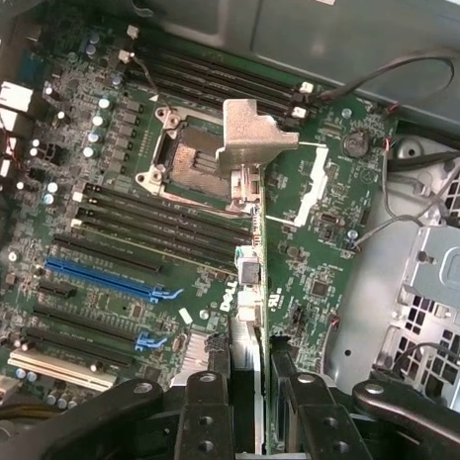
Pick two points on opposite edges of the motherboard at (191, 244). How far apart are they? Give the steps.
Real size ≈ 28.6 cm
Opposite edges: (14, 191), (344, 290)
Apparent size = √((344 - 14)² + (290 - 191)²) = 345 px
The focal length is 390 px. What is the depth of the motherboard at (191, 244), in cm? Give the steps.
Depth = focal length · real size / apparent size = 390 · 28.6 / 345 = 32.3 cm
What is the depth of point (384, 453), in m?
0.10
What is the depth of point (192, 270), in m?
0.32
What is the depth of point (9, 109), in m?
0.29
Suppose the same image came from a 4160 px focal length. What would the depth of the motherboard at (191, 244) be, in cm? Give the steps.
Depth = focal length · real size / apparent size = 4160 · 28.6 / 345 = 344.9 cm
